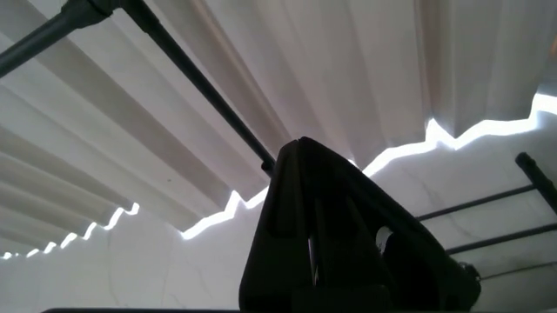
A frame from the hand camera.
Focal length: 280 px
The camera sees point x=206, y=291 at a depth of 52 inches.
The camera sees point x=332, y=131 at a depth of 44 inches.
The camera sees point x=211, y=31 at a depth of 31 inches.
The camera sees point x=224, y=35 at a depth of 31 inches.
